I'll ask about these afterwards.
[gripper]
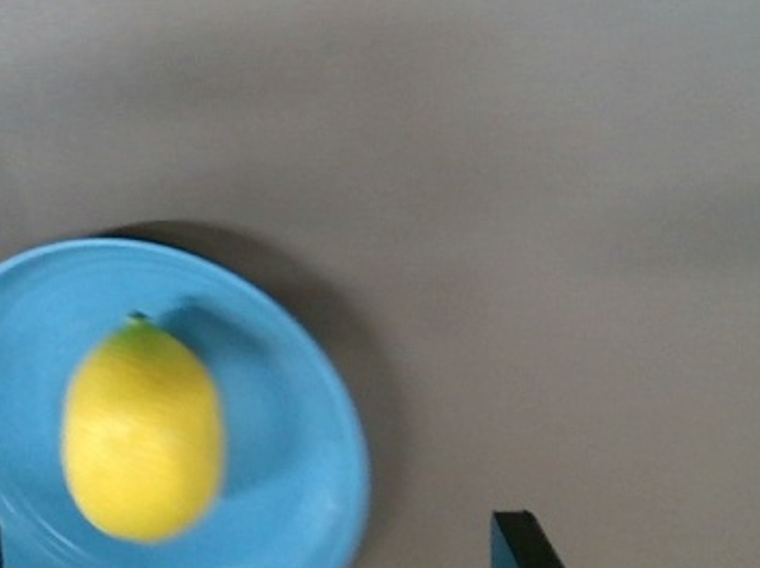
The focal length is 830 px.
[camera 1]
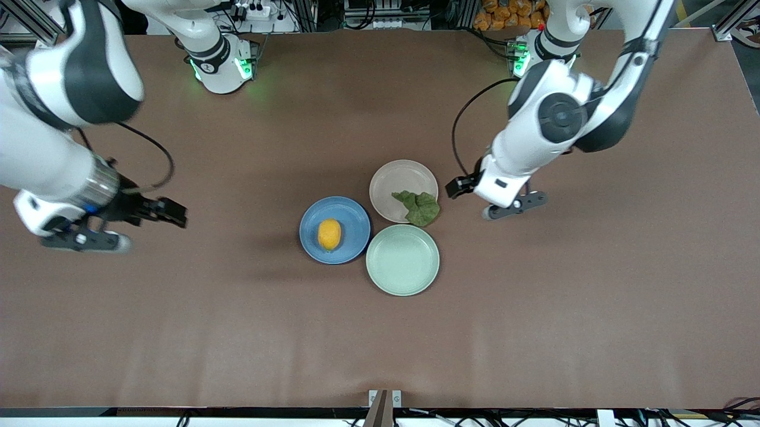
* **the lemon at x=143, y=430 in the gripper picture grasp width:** 0.060 metres.
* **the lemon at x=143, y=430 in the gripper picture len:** 0.088 metres.
